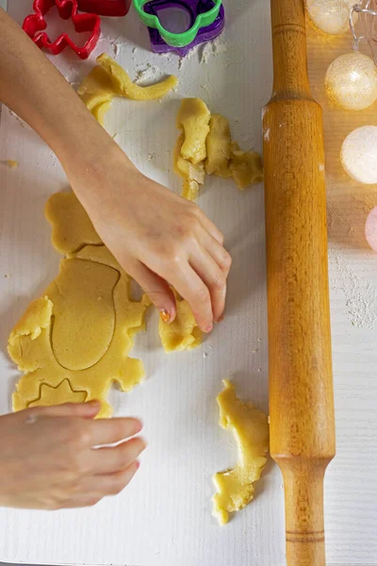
> The yellow dough at column 78, row 322 width in inches?
3.5
> What is the depth value of the yellow dough at column 78, row 322 in inches?
31.1
> Give me a length estimate for the dough crumb at column 248, row 453. (Unit: inches)
3.9
